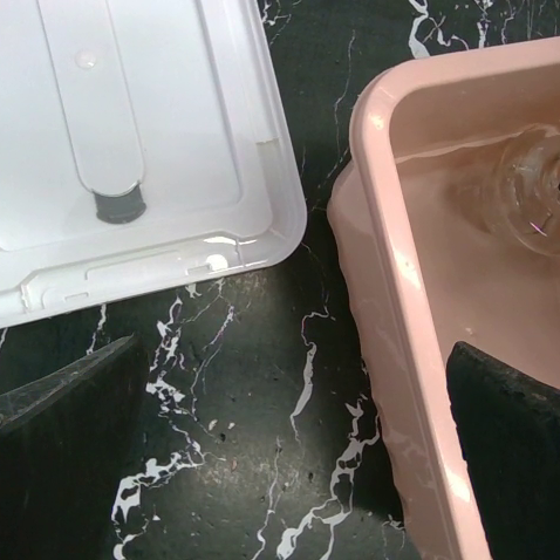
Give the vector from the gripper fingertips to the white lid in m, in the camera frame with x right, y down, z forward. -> (-0.134, -0.124, 0.152)
